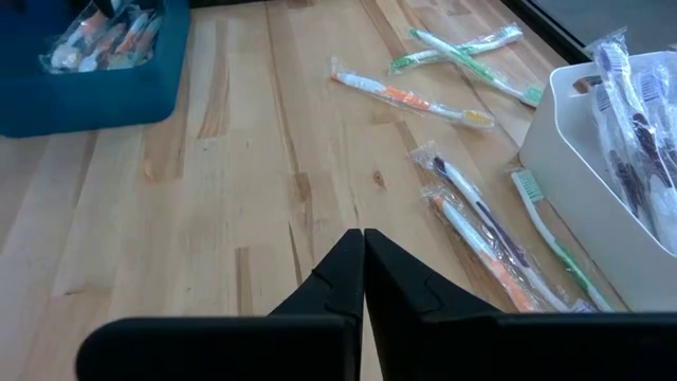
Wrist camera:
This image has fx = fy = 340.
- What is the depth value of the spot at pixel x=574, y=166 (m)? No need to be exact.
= 0.25
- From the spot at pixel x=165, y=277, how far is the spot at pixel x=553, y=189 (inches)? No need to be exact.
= 12
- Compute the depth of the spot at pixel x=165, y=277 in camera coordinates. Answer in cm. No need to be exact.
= 25
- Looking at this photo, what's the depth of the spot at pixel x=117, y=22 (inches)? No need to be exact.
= 17
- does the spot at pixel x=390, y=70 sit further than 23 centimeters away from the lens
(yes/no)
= Yes
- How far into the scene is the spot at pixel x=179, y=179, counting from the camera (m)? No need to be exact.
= 0.31
